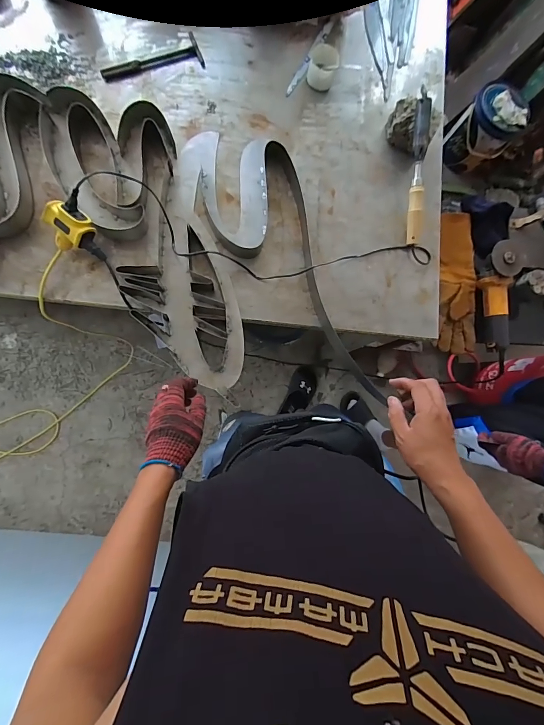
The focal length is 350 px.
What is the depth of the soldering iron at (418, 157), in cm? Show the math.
Opposite edges: (424, 87), (412, 246)
Actual span across the line of sight ≈ 35.2 cm
Span in pixels = √((424 - 412)² + (246 - 87)²) = 159 px
Depth = focal length × actual span / span in pixels = 350 × 35.2 / 159 = 77.5 cm
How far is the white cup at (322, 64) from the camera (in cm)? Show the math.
Opposite edges: (328, 43), (318, 92)
Actual span across the line of sight ≈ 11.2 cm
Span in pixels = √((328 - 318)² + (92 - 43)²) = 50 px
Depth = focal length × actual span / span in pixels = 350 × 11.2 / 50 = 78.4 cm
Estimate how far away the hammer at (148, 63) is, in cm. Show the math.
Opposite edges: (105, 81), (196, 41)
Actual span across the line of sight ≈ 22.6 cm
Span in pixels = √((196 - 105)² + (81 - 41)²) = 99 px
Depth = focal length × actual span / span in pixels = 350 × 22.6 / 99 = 79.9 cm
